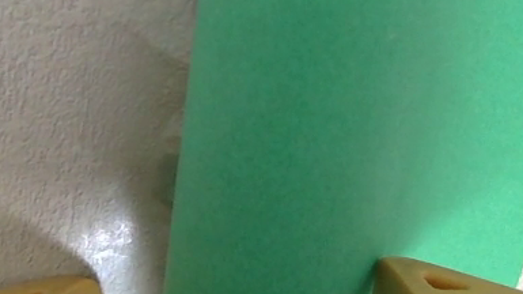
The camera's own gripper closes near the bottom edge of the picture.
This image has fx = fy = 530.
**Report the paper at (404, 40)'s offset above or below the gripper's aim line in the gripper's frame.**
Move the gripper 1.7 inches up.

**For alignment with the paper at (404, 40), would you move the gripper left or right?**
I'd say right.

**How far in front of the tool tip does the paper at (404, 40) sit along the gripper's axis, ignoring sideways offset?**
0.4 inches or so.

